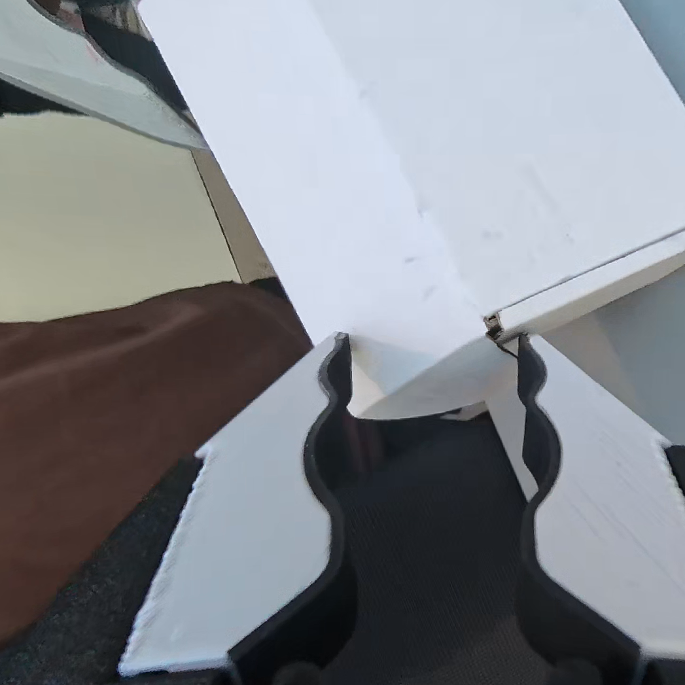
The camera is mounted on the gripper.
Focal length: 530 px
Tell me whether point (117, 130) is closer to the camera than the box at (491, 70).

no

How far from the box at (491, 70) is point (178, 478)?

approximately 13.9 cm

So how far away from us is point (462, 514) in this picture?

approximately 27.8 cm

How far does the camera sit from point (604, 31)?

approximately 17.1 cm

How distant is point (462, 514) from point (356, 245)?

approximately 18.7 cm

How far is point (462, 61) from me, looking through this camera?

approximately 15.5 cm

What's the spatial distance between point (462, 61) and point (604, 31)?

approximately 5.8 cm

